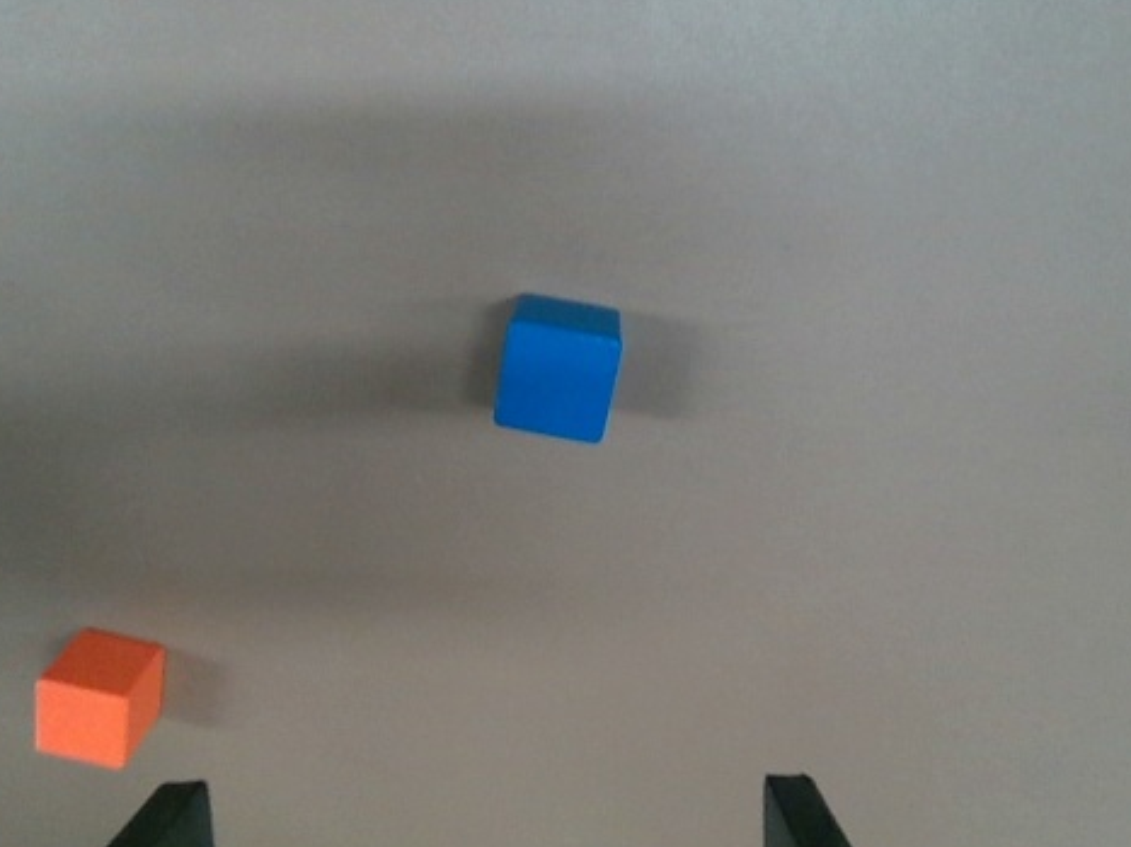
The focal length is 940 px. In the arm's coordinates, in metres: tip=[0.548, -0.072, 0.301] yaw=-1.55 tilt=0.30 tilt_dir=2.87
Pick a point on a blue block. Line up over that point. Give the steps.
Blue block: pixel (563, 344)
Spot straight below the gripper: (572, 355)
Error right in the picture: about -0.004 m
Error up in the picture: about 0.004 m
Picture right, in the arm's axes = (cos(yaw), sin(yaw)) = (cos(-1.55), sin(-1.55)) = (0.021, -1.000)
Picture up, in the arm's axes = (-sin(yaw), cos(yaw)) = (1.000, 0.021)
Move = error right * picture right + error up * picture up = -0.004 * (0.021, -1.000) + 0.004 * (1.000, 0.021) = (0.004, 0.004) m
Goal = tip + move = (0.548, -0.072) + (0.004, 0.004) = (0.552, -0.068) m
Length of the move = sqrt(0.004^2 + 0.004^2) = 0.006 m
Lined up to begin with (within 0.02 m)? 0.006 < 0.02, so yes
